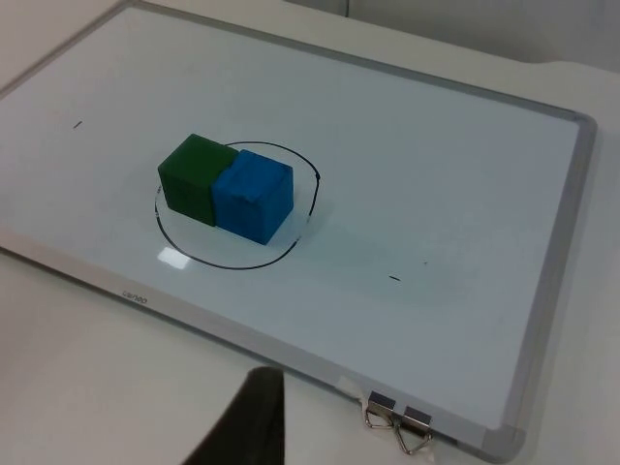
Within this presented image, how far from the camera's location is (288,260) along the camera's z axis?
1.608ft

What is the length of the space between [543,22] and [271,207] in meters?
0.438

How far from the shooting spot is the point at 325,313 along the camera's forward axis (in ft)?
1.497

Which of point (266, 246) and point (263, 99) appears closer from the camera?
point (266, 246)

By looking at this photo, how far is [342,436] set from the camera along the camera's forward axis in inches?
15.62

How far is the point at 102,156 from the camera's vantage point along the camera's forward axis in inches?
22.53

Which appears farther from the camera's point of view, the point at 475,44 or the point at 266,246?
the point at 475,44

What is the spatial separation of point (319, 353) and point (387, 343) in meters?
0.051

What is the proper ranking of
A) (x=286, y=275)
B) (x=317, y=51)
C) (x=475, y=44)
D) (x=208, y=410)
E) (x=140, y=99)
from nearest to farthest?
(x=208, y=410), (x=286, y=275), (x=140, y=99), (x=317, y=51), (x=475, y=44)

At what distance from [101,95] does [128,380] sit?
348 millimetres

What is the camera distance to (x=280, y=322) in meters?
0.451

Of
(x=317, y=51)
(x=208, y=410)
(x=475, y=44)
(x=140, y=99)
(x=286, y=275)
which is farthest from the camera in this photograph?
(x=475, y=44)

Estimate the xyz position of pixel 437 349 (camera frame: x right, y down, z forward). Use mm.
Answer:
(95, 74, 437)

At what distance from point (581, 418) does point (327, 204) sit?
26.2cm

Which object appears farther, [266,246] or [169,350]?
[266,246]

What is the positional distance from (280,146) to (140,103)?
16.4 cm

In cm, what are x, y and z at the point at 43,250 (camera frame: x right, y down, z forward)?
(-22.1, 0.1, 49.6)

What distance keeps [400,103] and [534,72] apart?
17.3cm

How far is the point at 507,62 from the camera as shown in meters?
0.693

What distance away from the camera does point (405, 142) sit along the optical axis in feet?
1.934

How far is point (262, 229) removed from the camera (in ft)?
1.579

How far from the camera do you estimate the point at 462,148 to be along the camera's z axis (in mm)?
584

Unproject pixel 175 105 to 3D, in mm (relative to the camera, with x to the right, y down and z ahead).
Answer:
(-140, -153, 626)
